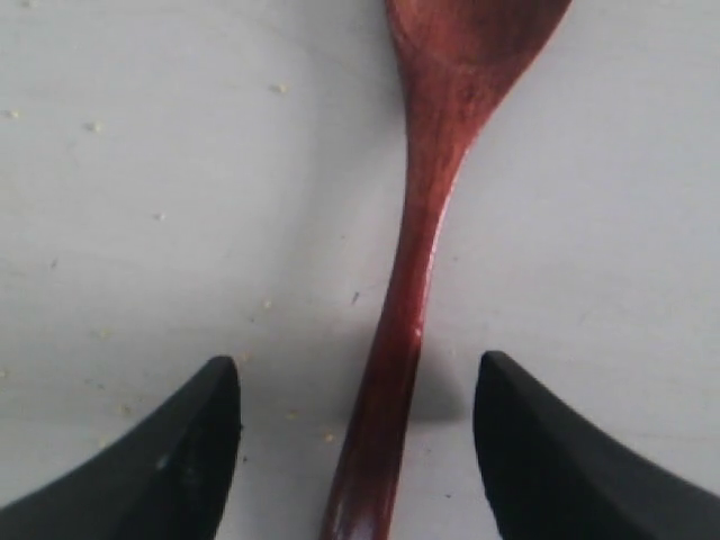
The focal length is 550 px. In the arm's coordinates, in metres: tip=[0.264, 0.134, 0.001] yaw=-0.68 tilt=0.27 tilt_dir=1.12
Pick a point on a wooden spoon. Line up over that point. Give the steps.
Wooden spoon: pixel (464, 51)
Spot straight below the gripper: (355, 390)
Gap right in the picture ≈ 0.021 m
Gap up in the picture ≈ 0.072 m
Picture right, in the arm's axes = (cos(yaw), sin(yaw)) = (cos(-0.68), sin(-0.68)) = (0.778, -0.629)
Picture up, in the arm's axes = (-sin(yaw), cos(yaw)) = (0.629, 0.778)
Move = gap right * picture right + gap up * picture up = 0.021 * (0.778, -0.629) + 0.072 * (0.629, 0.778) = (0.062, 0.043) m
New position = tip + move = (0.264, 0.134) + (0.062, 0.043) = (0.326, 0.177) m
Distance to move = sqrt(0.062^2 + 0.043^2) = 0.075 m
Lined up before the move (within 0.02 m)? 0.075 >= 0.02, so no
